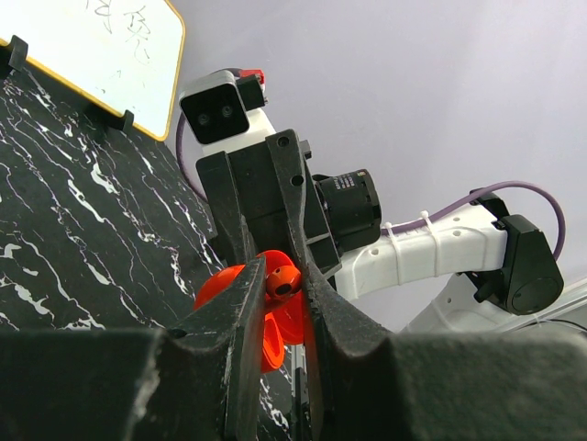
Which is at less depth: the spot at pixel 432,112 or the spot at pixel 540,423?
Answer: The closer one is the spot at pixel 540,423.
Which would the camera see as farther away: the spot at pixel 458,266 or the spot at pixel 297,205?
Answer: The spot at pixel 458,266 is more distant.
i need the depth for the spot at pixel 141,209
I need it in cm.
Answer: It's 44.8 cm away.
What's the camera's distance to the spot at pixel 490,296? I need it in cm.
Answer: 40.1 cm or so.
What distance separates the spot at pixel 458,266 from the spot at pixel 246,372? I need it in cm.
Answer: That's roughly 35.5 cm.
